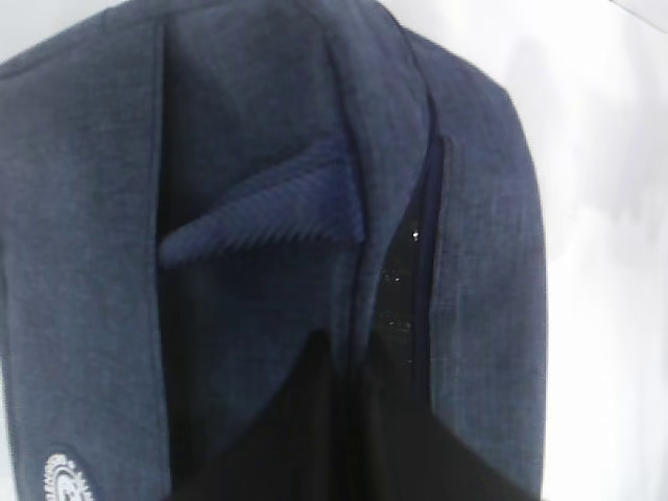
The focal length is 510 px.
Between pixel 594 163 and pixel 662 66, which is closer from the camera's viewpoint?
pixel 594 163

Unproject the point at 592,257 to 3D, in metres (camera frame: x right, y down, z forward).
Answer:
(0.253, 0.023, 0.507)

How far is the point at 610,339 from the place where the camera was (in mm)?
514

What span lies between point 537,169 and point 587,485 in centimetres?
30.0

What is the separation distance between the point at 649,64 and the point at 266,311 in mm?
617

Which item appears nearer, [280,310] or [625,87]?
[280,310]

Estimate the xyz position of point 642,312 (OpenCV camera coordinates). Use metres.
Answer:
(0.324, 0.083, 0.545)

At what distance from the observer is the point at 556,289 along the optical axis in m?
0.477

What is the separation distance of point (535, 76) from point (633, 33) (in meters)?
0.177

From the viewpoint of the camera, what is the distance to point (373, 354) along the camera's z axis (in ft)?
0.341

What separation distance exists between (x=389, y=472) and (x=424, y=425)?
14 millimetres

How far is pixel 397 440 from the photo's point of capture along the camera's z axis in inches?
2.96

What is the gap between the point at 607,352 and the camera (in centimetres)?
51.1

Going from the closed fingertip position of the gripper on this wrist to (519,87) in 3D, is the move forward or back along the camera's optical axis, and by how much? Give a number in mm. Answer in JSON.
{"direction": "forward", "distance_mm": 342}

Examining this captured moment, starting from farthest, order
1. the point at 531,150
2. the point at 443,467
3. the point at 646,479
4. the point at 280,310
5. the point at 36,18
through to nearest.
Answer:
the point at 646,479, the point at 531,150, the point at 36,18, the point at 280,310, the point at 443,467

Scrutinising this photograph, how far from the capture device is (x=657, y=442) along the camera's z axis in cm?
54.7

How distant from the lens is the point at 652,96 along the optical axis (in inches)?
22.60

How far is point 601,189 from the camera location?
0.520 m

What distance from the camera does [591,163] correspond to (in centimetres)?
51.4

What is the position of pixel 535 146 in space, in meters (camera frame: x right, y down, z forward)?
(0.184, -0.079, 0.471)

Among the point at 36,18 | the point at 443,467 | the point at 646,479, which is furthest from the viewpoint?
the point at 646,479

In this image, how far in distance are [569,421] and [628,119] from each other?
12.49 inches

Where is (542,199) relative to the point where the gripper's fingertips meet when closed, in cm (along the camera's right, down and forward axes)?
(18.9, -6.3, 35.3)

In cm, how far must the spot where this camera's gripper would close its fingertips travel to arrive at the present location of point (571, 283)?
42.9

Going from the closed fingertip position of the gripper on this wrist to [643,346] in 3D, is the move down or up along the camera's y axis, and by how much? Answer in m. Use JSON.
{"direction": "down", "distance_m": 0.086}

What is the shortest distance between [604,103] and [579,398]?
0.963ft

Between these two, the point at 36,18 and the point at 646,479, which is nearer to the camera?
the point at 36,18
